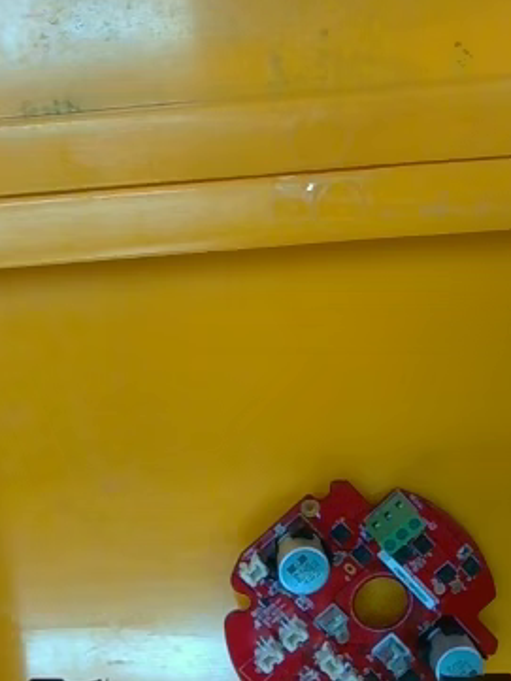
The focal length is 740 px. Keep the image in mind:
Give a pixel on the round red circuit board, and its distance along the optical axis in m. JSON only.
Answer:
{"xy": [361, 610], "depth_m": 0.249}

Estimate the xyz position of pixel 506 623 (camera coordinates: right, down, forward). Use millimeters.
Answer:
(88, 99, 255)

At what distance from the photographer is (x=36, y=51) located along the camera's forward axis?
8.50 inches

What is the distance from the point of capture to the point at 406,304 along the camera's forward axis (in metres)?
0.23

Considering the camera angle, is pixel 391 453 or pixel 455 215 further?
pixel 391 453

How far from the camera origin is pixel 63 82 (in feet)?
0.71

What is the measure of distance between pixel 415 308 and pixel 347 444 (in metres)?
0.05

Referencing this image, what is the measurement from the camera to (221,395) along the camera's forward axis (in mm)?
239

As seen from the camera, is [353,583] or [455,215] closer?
[455,215]

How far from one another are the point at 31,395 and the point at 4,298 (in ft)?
0.11

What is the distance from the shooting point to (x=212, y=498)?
0.816ft

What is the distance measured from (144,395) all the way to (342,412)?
64mm

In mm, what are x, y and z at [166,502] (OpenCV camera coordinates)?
(-30, 55, 250)

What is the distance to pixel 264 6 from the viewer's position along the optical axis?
8.23 inches

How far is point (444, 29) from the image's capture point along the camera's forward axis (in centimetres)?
20.8

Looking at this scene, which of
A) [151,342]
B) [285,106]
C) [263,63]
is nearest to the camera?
[285,106]

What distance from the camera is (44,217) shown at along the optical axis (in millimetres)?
163

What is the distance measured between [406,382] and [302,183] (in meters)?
0.10
